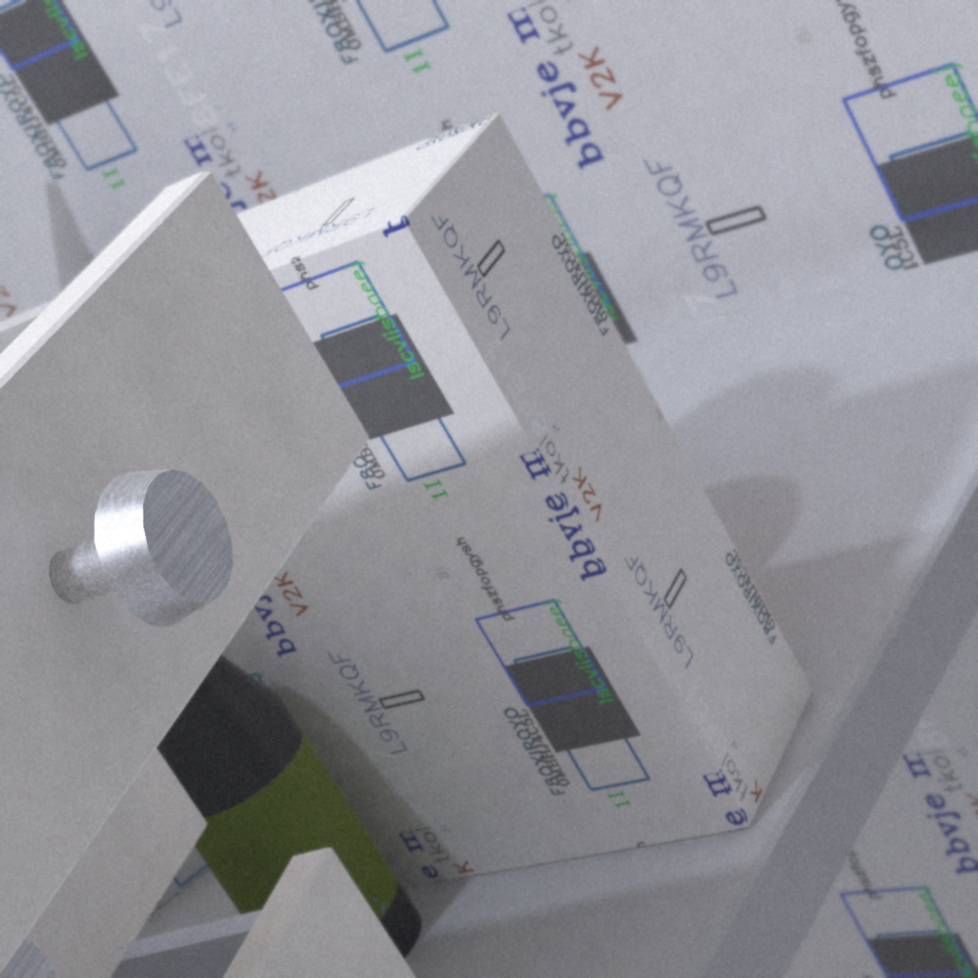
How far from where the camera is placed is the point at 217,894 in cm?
79.1

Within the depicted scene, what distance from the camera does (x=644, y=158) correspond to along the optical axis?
1048 mm

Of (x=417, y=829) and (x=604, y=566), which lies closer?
(x=604, y=566)

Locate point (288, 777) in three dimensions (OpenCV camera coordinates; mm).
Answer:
(-56, 81, 672)

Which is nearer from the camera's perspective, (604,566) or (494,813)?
(604,566)

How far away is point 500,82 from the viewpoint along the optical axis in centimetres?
106.1

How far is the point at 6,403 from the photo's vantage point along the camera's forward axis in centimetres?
42.5

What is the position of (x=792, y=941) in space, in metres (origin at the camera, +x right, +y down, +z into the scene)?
(0.083, 0.123, 0.651)

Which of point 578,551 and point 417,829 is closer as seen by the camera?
point 578,551

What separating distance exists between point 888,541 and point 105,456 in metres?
0.381

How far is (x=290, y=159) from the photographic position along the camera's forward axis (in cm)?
114.4

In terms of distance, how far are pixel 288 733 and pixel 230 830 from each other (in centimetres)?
3.2

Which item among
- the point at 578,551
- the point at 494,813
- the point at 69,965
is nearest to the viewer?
the point at 69,965

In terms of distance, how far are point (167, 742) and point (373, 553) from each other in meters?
0.078

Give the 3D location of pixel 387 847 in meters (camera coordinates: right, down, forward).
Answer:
(-0.031, 0.108, 0.723)

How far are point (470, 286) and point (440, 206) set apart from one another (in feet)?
0.071

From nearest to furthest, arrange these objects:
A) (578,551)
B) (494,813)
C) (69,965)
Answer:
1. (69,965)
2. (578,551)
3. (494,813)

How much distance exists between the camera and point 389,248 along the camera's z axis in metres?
0.600

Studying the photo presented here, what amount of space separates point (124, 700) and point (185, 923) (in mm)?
371

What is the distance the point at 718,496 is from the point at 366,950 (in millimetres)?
314

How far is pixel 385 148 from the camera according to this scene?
1.113 meters

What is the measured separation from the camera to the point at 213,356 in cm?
48.3

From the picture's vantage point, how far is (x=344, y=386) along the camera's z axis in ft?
2.069
